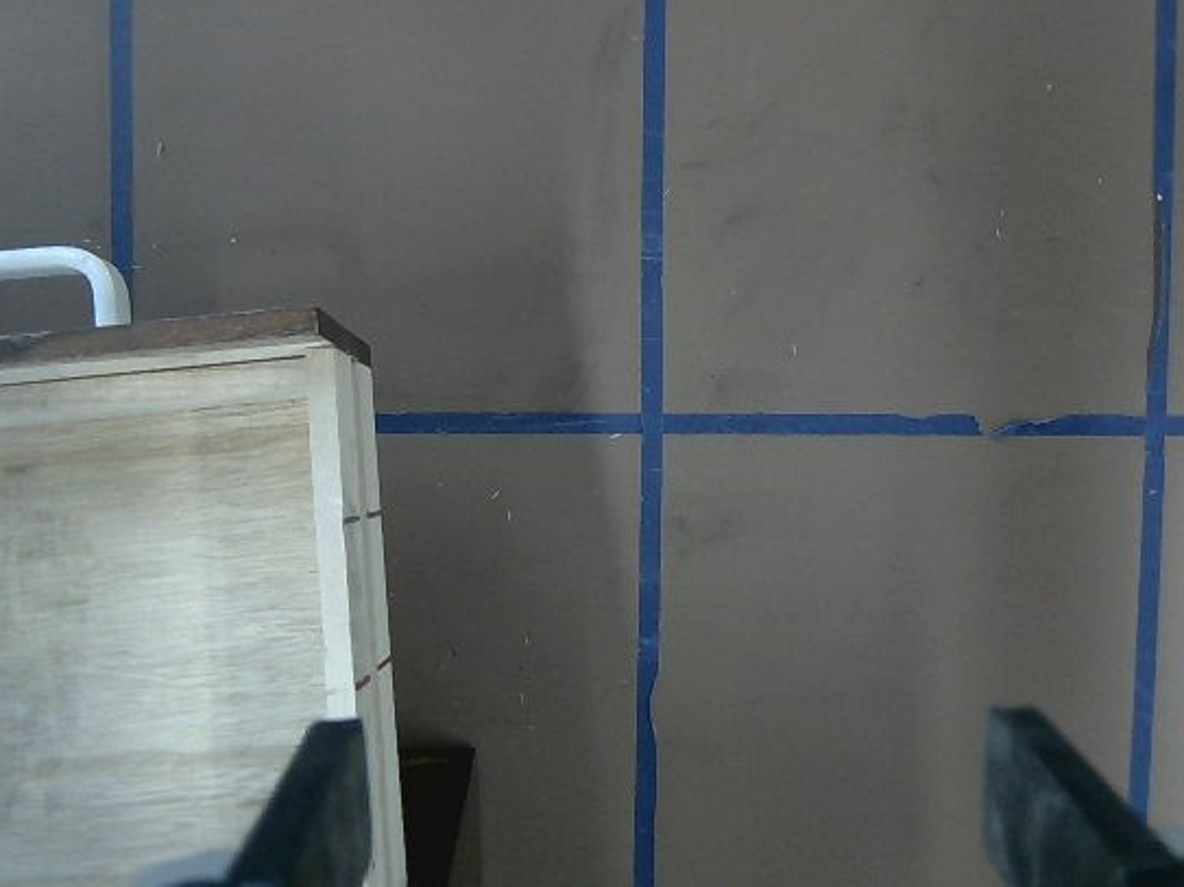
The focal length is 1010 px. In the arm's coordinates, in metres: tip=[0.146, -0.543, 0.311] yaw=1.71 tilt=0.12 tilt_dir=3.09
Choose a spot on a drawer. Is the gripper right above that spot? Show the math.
Drawer: at (110, 561)
Where the gripper would land: (607, 491)
Error right in the image ≈ -0.182 m
Error up in the image ≈ -0.008 m
Image right, in the arm's axes = (cos(yaw), sin(yaw)) = (cos(1.71), sin(1.71)) = (-0.139, 0.990)
Image up, in the arm's axes = (-sin(yaw), cos(yaw)) = (-0.990, -0.139)
Move = error right × image right + error up × image up = -0.182 × (-0.139, 0.990) + (-0.008) × (-0.990, -0.139) = (0.033, -0.179) m
Goal = tip + move = (0.146, -0.543) + (0.033, -0.179) = (0.179, -0.722) m
Length of the move = √(0.033² + (-0.179)²) = 0.182 m
Lined up (within 0.02 m)? 0.182 ≥ 0.02, so no
